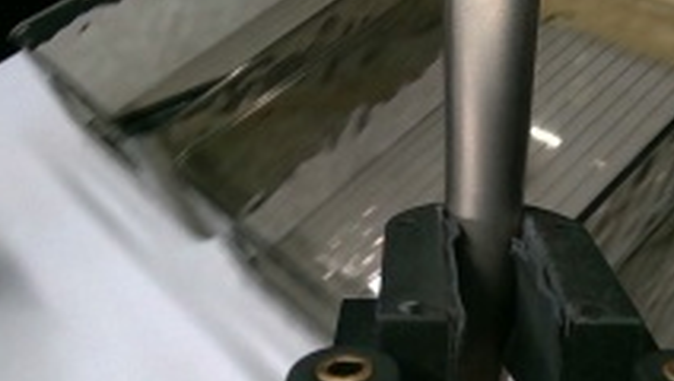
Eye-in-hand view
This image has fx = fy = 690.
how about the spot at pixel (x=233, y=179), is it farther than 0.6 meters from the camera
no
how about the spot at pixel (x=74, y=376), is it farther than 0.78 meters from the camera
no
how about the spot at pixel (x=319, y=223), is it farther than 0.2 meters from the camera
yes
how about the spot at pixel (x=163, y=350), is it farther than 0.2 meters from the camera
yes
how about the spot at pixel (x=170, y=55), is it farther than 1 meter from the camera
no
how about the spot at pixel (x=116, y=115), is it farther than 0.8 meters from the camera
no
